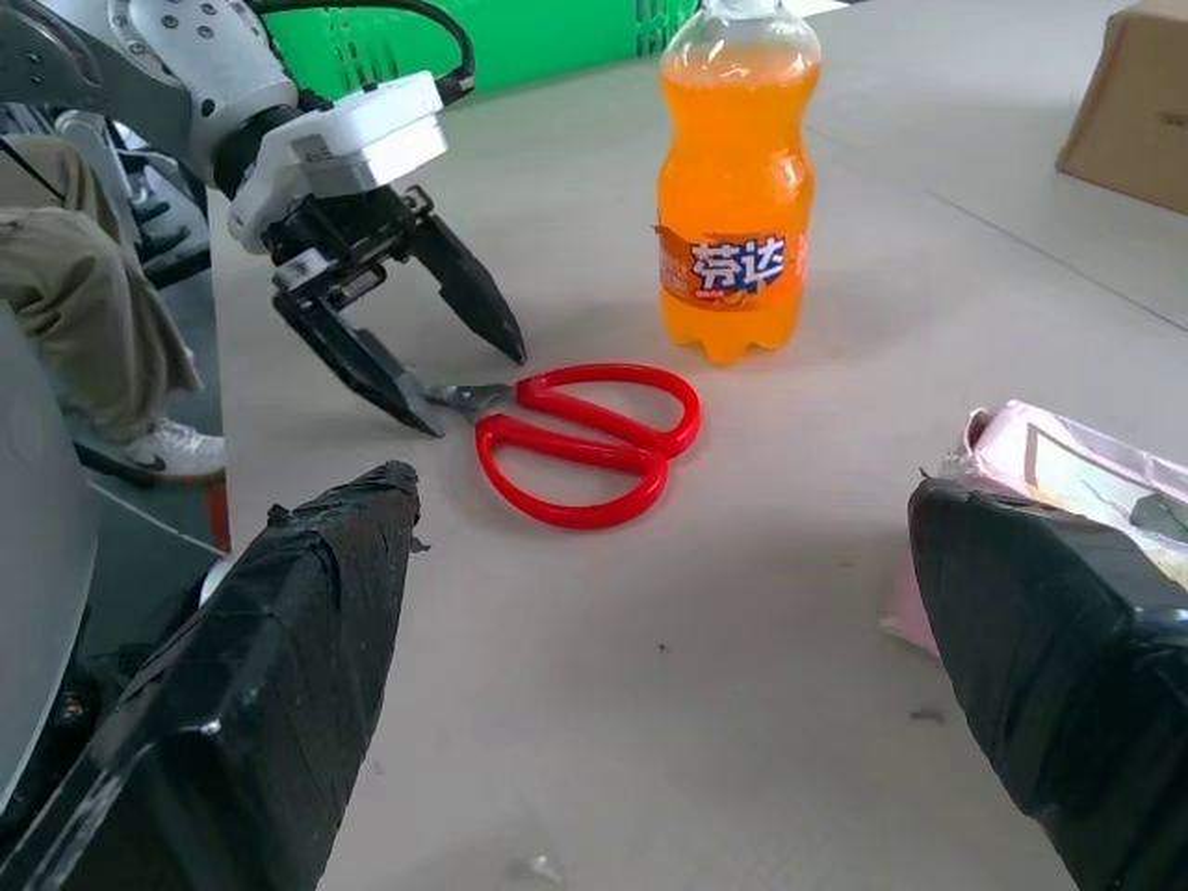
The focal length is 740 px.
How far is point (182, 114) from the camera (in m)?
0.283
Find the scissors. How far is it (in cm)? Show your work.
Location: (645, 450)
Endpoints: (479, 461), (696, 433)
Span in the image = √((696 − 479)² + (461 − 433)²) = 219 px
Physical span ≈ 8.3 cm
Distance from the camera = focal length × physical span ÷ span in the image = 740 × 8.3 ÷ 219 = 28.0 cm
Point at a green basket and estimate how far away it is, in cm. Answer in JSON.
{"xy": [336, 51], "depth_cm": 56.7}
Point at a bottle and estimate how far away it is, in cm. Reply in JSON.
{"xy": [739, 69], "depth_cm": 25.2}
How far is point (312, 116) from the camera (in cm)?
24.5
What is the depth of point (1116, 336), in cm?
30.5
